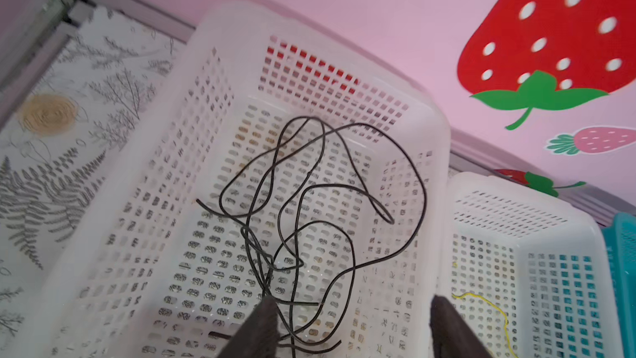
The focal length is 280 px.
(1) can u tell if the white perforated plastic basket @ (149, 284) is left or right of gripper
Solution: left
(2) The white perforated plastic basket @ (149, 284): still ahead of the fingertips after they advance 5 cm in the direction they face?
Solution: Yes
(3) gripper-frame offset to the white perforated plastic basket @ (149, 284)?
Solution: Left 18.1 cm, down 12.1 cm, forward 11.4 cm
